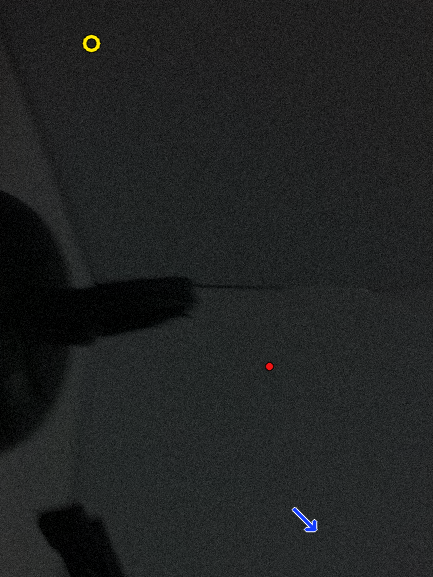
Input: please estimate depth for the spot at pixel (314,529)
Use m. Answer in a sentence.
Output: The range from the camera to the spot at pixel (314,529) is 0.779 metres.
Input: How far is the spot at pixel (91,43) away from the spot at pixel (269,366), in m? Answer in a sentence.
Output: The estimated distance from the spot at pixel (269,366) to the spot at pixel (91,43) is 0.389 metres.
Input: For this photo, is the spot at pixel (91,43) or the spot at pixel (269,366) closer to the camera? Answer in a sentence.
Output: Out of the spot at pixel (91,43) and the spot at pixel (269,366), closest to the camera is the spot at pixel (91,43).
